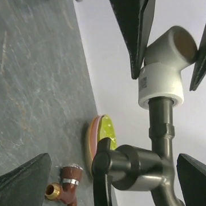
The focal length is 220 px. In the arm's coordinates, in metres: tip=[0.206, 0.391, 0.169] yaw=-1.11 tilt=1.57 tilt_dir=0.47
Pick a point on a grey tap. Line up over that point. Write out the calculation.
Grey tap: at (148, 165)
Where the gripper would land: (113, 157)
Offset right in the picture ≈ 0.004 m
Offset up in the picture ≈ -0.008 m
Picture right, in the arm's axes = (cos(yaw), sin(yaw)) = (cos(-1.11), sin(-1.11)) = (0.445, -0.896)
Picture up, in the arm's axes = (-sin(yaw), cos(yaw)) = (0.896, 0.445)
Move = offset right × picture right + offset up × picture up = 0.004 × (0.445, -0.896) + (-0.008) × (0.896, 0.445) = (-0.005, -0.007) m
New position = tip + move = (0.206, 0.391) + (-0.005, -0.007) = (0.201, 0.384) m
Length of the move = √((-0.005)² + (-0.007)²) = 0.009 m
Already lined up (within 0.02 m)? 0.009 < 0.02, so yes
